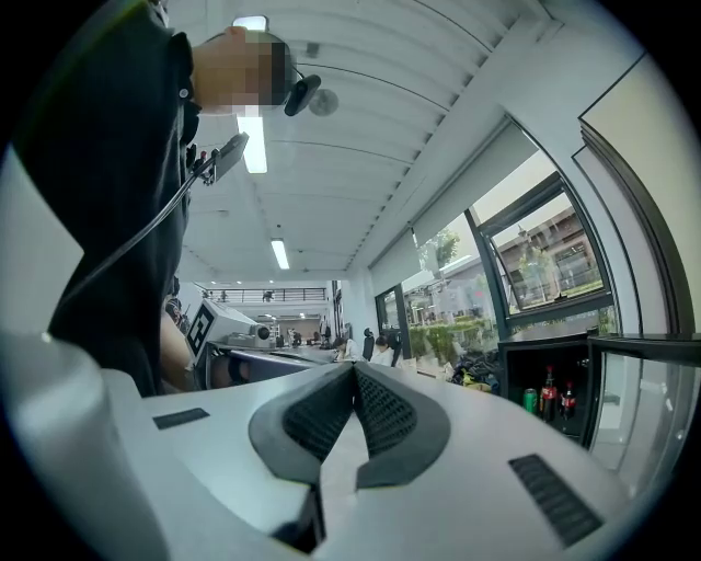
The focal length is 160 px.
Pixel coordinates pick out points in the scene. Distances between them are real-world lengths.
Pixel (449, 316) is how far from pixel (378, 198)? Use a full sentence. The Euclidean distance from pixel (378, 198) to pixel (449, 316) measures 1.78 metres.
Please report the distance between the lens and pixel (252, 138). Use a full sentence. The range from the camera to pixel (252, 138) is 0.83 metres.
distance camera pixel (289, 141)
Use a full sentence. Along the camera's viewing axis, pixel (289, 141) is 1.22 metres out.
Calculate the distance from pixel (321, 247) to pixel (289, 141). Use a full sentence. The distance from pixel (321, 247) to pixel (289, 141) is 2.08 metres.
If I'm looking through this camera, how far away is pixel (449, 316)? Use a full sentence. Relative to the camera, pixel (449, 316) sits at a depth of 1.78 metres.
Tell me how far into the scene pixel (330, 227) sits, measured from the camera. Use a full sentence. Judging by eye, pixel (330, 227) is 2.64 metres from the camera.
Let me know how far beyond pixel (483, 270) pixel (378, 198) sits along the viewing direction. Use a full sentence. Along the optical axis, pixel (378, 198) lies beyond pixel (483, 270) by 0.81 metres.
